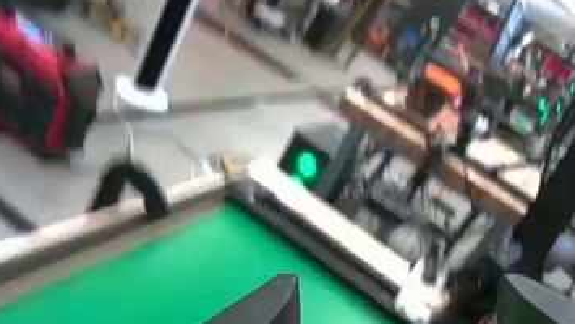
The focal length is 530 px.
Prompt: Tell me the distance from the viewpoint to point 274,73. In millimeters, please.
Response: ~4939 millimeters

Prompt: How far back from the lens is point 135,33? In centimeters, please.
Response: ~398.9 centimeters

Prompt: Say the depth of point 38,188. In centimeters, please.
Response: ~206.1 centimeters

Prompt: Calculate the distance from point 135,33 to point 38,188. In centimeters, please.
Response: ~218.0 centimeters

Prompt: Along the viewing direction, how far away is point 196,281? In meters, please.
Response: ~0.585 meters

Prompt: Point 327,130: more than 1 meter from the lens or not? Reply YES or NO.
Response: YES

